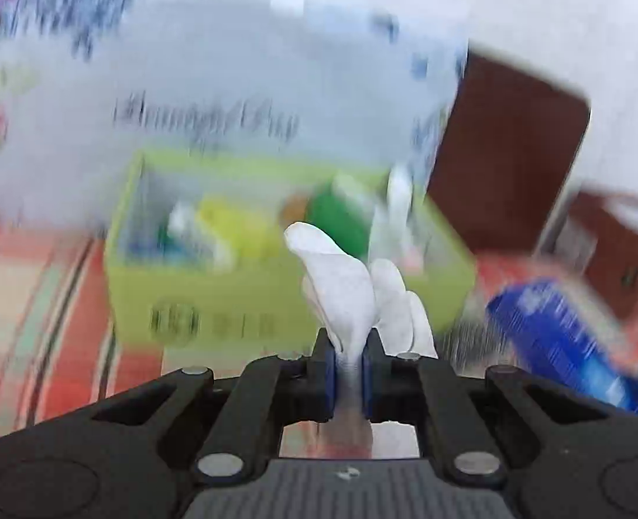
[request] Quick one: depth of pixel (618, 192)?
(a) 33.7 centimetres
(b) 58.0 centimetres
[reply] b
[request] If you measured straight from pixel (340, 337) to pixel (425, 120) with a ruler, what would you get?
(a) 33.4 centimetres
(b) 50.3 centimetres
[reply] a
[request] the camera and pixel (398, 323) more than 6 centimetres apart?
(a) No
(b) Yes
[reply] b
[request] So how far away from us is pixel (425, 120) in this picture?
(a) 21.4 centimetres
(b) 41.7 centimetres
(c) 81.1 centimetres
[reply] b
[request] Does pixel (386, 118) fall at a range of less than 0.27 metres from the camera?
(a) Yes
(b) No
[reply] b
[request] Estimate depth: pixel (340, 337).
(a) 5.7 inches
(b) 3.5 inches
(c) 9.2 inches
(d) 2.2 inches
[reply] a
